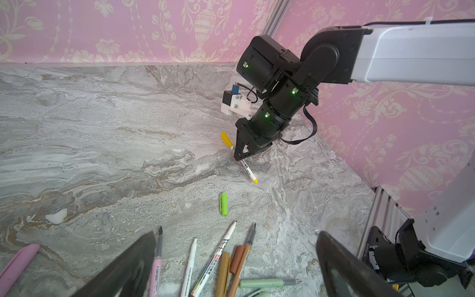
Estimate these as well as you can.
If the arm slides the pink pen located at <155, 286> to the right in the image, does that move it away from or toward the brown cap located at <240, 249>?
toward
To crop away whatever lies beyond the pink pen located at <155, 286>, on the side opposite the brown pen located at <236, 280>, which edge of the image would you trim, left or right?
left
